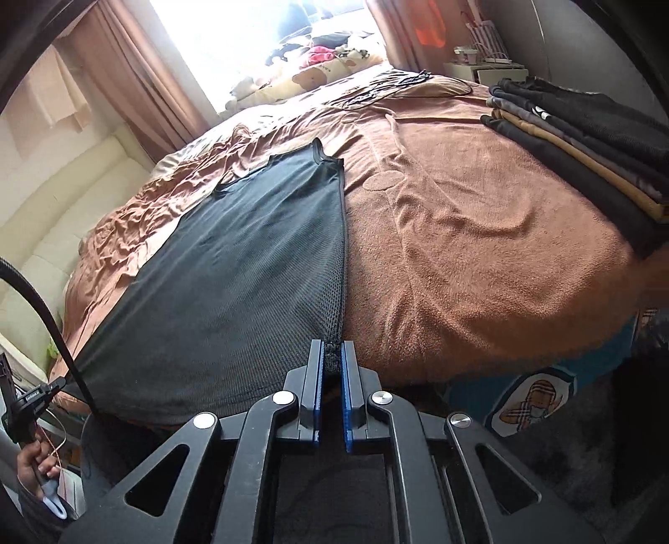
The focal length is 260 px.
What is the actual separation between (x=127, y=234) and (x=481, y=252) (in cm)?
114.4

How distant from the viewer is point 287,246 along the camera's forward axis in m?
0.24

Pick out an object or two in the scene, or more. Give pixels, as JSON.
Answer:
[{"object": "cable", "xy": [39, 304]}]

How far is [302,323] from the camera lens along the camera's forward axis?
187mm

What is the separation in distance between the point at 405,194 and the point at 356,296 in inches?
4.87

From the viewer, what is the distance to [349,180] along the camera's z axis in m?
0.29

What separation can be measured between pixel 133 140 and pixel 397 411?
2.13 meters

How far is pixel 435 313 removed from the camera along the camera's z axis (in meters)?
0.17

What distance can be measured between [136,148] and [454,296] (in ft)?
6.81

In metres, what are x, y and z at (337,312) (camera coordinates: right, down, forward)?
(0.005, 0.019, 0.183)

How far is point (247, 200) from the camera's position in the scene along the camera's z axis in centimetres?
32.9

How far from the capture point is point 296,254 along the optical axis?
232mm

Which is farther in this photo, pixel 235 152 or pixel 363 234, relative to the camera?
pixel 235 152

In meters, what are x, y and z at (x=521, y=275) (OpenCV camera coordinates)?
(0.140, -0.008, 0.153)

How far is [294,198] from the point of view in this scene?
0.29 metres

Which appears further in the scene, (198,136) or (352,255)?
(198,136)

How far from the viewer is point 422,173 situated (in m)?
0.26
